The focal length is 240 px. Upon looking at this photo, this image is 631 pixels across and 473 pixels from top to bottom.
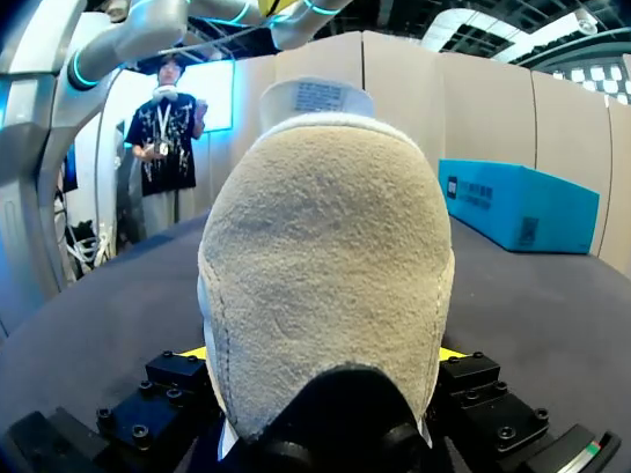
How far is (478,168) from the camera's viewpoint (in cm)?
39.4

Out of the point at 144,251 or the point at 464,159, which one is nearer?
the point at 144,251

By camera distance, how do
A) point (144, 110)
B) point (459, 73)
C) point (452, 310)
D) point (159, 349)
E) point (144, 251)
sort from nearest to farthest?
point (159, 349) < point (452, 310) < point (144, 251) < point (144, 110) < point (459, 73)

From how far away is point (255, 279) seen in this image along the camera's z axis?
5.7cm

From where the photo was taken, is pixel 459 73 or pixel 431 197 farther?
pixel 459 73

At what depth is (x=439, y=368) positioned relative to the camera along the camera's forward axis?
7.1cm

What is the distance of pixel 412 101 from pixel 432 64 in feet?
1.35

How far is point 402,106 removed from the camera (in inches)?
56.91

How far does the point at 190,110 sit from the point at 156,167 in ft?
1.31

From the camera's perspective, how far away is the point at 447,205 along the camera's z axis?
557mm

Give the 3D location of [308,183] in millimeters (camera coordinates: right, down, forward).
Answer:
(-2, -13, 57)

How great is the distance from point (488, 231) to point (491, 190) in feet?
0.26

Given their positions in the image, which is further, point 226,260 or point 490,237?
point 490,237

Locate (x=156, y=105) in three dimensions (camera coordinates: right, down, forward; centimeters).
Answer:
(-94.0, -79.2, 106.7)

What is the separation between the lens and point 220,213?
63mm

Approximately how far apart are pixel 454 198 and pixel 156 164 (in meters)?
1.47

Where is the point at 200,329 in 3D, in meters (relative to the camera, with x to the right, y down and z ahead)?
(-0.088, 0.069, 0.162)

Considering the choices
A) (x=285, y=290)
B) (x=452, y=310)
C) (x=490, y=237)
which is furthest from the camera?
(x=490, y=237)

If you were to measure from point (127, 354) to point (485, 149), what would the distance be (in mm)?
2063

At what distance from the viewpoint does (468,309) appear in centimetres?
17.6

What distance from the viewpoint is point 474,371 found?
60 mm

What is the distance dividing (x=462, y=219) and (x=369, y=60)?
1.44 metres

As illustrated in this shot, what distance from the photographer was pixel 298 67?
5.135 feet
